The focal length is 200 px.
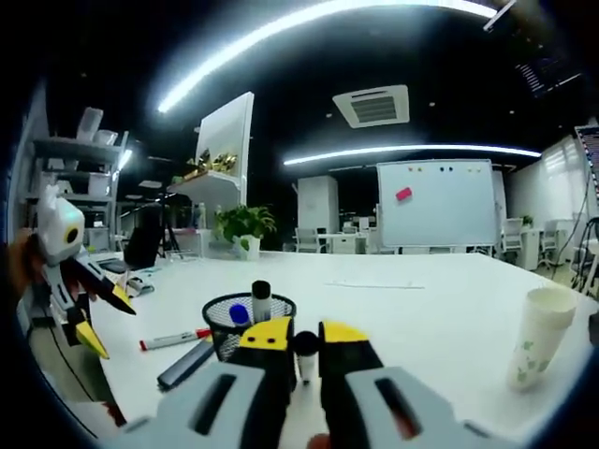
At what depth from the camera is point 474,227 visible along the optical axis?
38.19 inches

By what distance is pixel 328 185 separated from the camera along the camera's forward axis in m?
5.95

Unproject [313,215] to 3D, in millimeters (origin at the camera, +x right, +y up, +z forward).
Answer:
(146, 294, 6132)

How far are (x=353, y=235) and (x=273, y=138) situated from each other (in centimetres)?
239.4

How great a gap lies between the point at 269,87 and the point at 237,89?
0.44 metres

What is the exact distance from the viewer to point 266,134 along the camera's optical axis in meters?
3.37

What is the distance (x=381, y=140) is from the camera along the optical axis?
361.3cm

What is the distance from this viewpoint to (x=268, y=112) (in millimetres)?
2702

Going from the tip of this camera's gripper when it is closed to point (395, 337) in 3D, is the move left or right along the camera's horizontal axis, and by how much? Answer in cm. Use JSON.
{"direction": "right", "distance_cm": 12.2}

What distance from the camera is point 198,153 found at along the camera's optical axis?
1.65 meters

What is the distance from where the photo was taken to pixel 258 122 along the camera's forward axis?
2954mm

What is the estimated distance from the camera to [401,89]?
1733mm

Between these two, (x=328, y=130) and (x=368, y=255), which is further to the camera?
(x=328, y=130)

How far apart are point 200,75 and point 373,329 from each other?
8.571 ft

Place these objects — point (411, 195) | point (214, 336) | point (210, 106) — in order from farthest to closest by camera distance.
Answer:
point (210, 106) > point (411, 195) > point (214, 336)

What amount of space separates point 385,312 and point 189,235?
1.17 meters

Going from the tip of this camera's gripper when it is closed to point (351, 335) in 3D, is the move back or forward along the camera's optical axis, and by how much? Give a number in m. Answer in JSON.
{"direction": "back", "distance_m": 0.043}

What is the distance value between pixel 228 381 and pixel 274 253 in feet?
4.10

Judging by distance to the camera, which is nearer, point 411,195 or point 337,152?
point 411,195

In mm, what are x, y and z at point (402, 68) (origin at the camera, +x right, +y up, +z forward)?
(1115, 1848, 1569)

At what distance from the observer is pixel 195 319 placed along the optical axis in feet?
0.98

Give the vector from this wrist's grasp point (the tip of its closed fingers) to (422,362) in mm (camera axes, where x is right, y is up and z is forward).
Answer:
(129, -114, 40)

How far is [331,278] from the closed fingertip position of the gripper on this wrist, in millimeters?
527

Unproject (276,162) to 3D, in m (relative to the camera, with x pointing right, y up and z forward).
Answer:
(-0.798, 1.578, 4.736)

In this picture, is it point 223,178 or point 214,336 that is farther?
point 223,178

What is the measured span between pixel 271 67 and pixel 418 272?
2454 millimetres

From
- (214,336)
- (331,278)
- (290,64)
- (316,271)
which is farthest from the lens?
(290,64)
